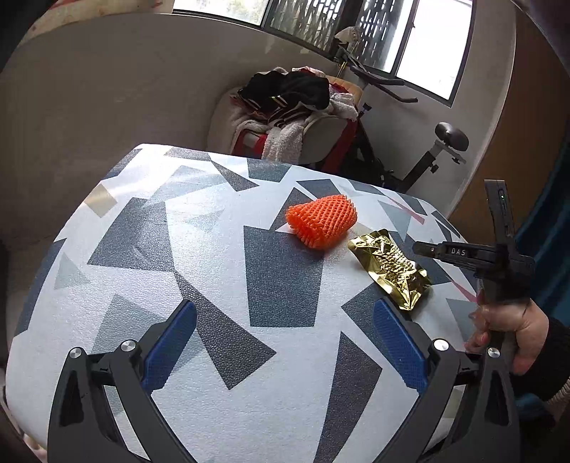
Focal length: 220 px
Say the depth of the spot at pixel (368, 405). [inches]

About 5.7in.

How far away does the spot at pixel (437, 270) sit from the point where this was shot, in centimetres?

About 33.7cm.

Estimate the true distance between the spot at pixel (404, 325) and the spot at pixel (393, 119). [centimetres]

148.6cm or so.

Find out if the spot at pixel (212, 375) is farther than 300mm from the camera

Nope.

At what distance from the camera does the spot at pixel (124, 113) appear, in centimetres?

About 64.9cm.

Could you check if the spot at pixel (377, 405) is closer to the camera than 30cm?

Yep.

